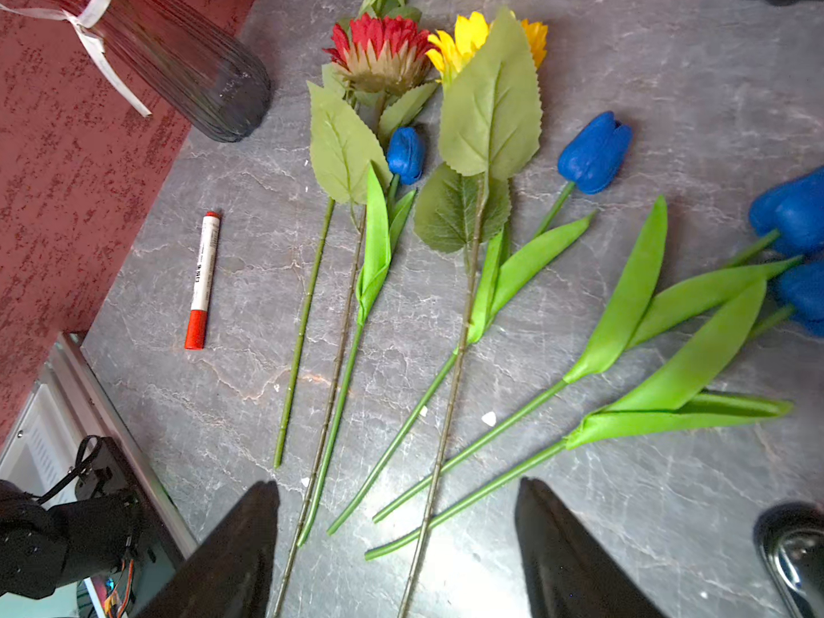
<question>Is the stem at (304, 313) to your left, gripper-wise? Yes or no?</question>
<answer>Yes.</answer>
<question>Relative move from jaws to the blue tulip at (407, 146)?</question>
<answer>1.1 centimetres right, 4.3 centimetres up and 25.9 centimetres forward to reach the blue tulip at (407, 146).</answer>
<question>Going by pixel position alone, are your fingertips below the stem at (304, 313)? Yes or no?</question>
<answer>Yes.</answer>
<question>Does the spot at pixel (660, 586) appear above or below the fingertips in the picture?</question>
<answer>In the picture, the spot at pixel (660, 586) is below the fingertips.</answer>
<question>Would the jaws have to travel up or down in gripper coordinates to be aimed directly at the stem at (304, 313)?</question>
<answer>To aim directly at the stem at (304, 313), the end effector must shift, in its own frame, down.</answer>
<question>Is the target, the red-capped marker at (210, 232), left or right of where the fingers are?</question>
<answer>I'd say left.</answer>
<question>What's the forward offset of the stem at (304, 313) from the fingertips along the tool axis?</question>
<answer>Around 24.0 centimetres forward.</answer>
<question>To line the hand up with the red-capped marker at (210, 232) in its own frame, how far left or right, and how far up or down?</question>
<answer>To line the gripper up with the red-capped marker at (210, 232) in its own frame, it should move 20.4 centimetres left and 5.3 centimetres down.</answer>
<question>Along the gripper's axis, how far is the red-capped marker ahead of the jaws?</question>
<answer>34.2 centimetres forward.</answer>
